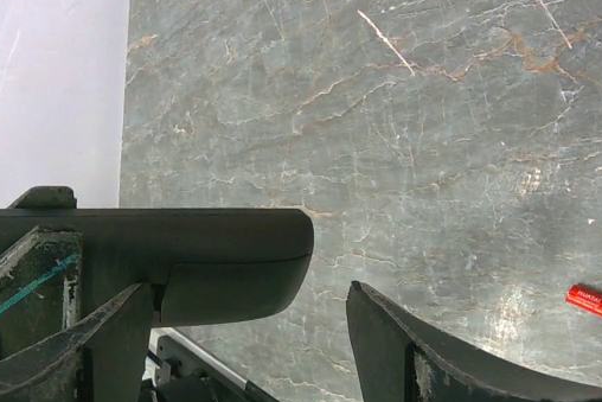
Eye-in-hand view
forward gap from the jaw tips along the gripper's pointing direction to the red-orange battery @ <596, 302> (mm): 41
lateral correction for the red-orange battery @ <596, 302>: right
